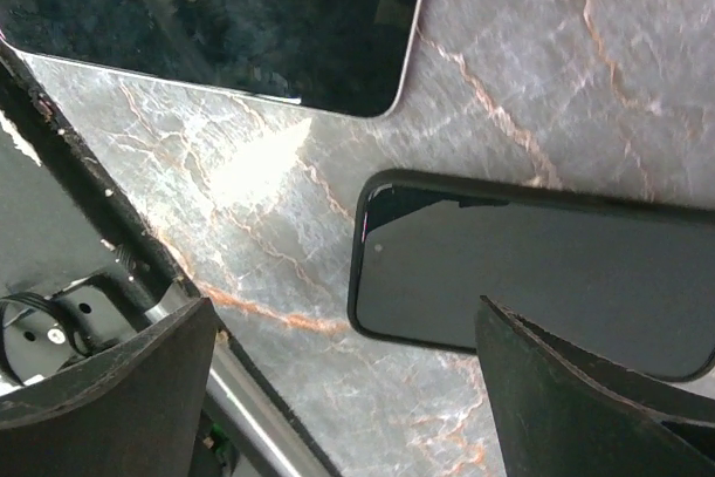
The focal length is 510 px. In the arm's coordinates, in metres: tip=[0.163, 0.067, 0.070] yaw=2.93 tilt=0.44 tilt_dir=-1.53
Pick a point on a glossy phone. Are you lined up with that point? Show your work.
Glossy phone: pixel (293, 34)
Spot straight below the gripper: (361, 235)
Error right in the picture ≈ -0.023 m
Error up in the picture ≈ 0.072 m
Picture right, in the arm's axes = (cos(yaw), sin(yaw)) = (cos(2.93), sin(2.93)) = (-0.978, 0.210)
Picture up, in the arm's axes = (-sin(yaw), cos(yaw)) = (-0.210, -0.978)
Move = error right × picture right + error up × picture up = -0.023 × (-0.978, 0.210) + 0.072 × (-0.210, -0.978) = (0.007, -0.075) m
Goal = tip + move = (0.163, 0.067) + (0.007, -0.075) = (0.170, -0.008) m
Length of the move = √(0.007² + (-0.075)²) = 0.075 m
Lined up (within 0.02 m)? 0.075 ≥ 0.02, so no
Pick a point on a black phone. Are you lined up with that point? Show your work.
Black phone: pixel (633, 277)
Spot straight below the gripper: (361, 235)
Error right in the picture ≈ 0.105 m
Error up in the picture ≈ -0.012 m
Picture right, in the arm's axes = (cos(yaw), sin(yaw)) = (cos(2.93), sin(2.93)) = (-0.978, 0.210)
Picture up, in the arm's axes = (-sin(yaw), cos(yaw)) = (-0.210, -0.978)
Move = error right × picture right + error up × picture up = 0.105 × (-0.978, 0.210) + (-0.012) × (-0.210, -0.978) = (-0.100, 0.034) m
Goal = tip + move = (0.163, 0.067) + (-0.100, 0.034) = (0.063, 0.101) m
Length of the move = √((-0.100)² + 0.034²) = 0.106 m
Lined up (within 0.02 m)? 0.106 ≥ 0.02, so no
